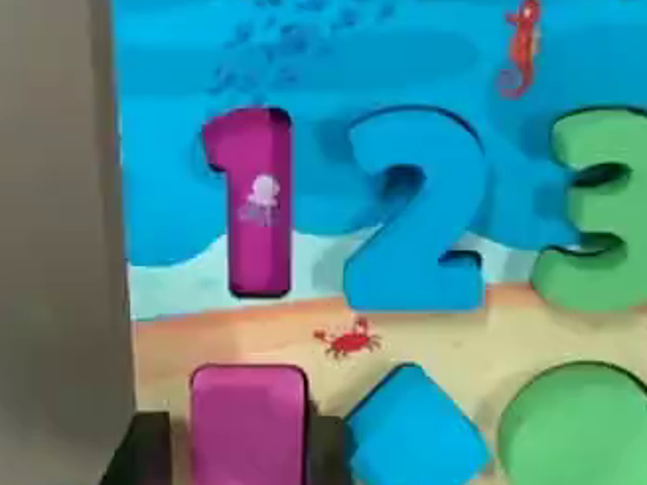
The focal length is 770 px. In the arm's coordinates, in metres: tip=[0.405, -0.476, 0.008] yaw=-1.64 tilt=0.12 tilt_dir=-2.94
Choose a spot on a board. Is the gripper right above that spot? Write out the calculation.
Board: pixel (513, 22)
Spot straight below the gripper: (243, 454)
Error right in the image ≈ 0.053 m
Error up in the image ≈ 0.085 m
Image right, in the arm's axes = (cos(yaw), sin(yaw)) = (cos(-1.64), sin(-1.64)) = (-0.069, -0.998)
Image up, in the arm's axes = (-sin(yaw), cos(yaw)) = (0.998, -0.069)
Move = error right × image right + error up × image up = 0.053 × (-0.069, -0.998) + 0.085 × (0.998, -0.069) = (0.081, -0.059) m
Target = tip + move = (0.405, -0.476) + (0.081, -0.059) = (0.486, -0.535) m
Length of the move = √(0.081² + (-0.059)²) = 0.100 m
Lined up (within 0.02 m)? 0.100 ≥ 0.02, so no
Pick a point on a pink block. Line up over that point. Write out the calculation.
Pink block: pixel (247, 411)
Spot straight below the gripper: (243, 454)
Error right in the image ≈ 0.001 m
Error up in the image ≈ 0.011 m
Image right, in the arm's axes = (cos(yaw), sin(yaw)) = (cos(-1.64), sin(-1.64)) = (-0.069, -0.998)
Image up, in the arm's axes = (-sin(yaw), cos(yaw)) = (0.998, -0.069)
Move = error right × image right + error up × image up = 0.001 × (-0.069, -0.998) + 0.011 × (0.998, -0.069) = (0.011, -0.002) m
Target = tip + move = (0.405, -0.476) + (0.011, -0.002) = (0.416, -0.478) m
Length of the move = √(0.011² + (-0.002)²) = 0.011 m
Lined up before the move (within 0.02 m)? 0.011 < 0.02, so yes
